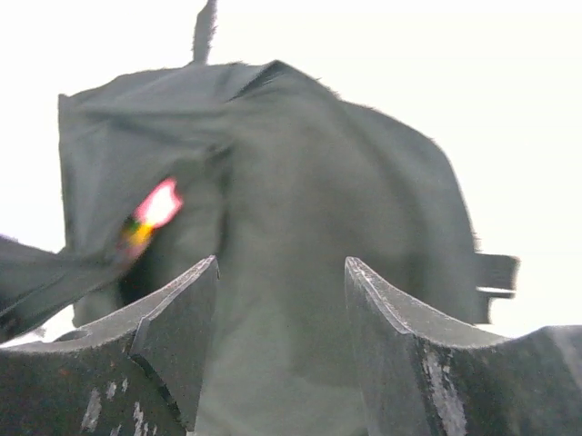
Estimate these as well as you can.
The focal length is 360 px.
Tell me how far into the scene the bag at pixel 300,182 sits, measured from the camera. A rough figure will do. Say it as you would aloud.
Twenty-six centimetres

